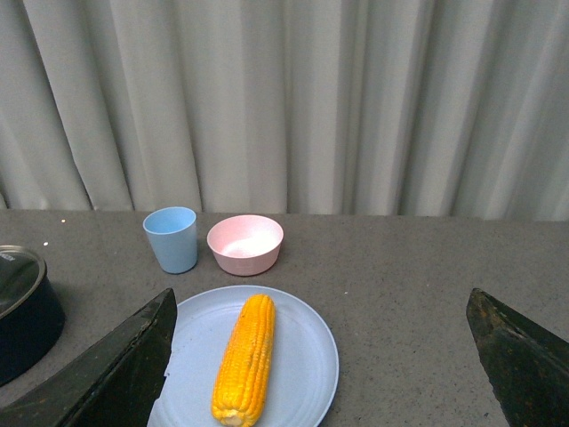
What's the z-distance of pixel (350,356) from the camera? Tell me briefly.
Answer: 0.417 meters, roughly.
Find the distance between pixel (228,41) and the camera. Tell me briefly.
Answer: Approximately 0.545 meters.
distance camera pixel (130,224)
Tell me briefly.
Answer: It's roughly 0.684 meters from the lens.
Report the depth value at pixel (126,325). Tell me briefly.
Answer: The camera is 0.081 meters from pixel (126,325).
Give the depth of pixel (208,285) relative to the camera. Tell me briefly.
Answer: Roughly 0.531 meters from the viewpoint.
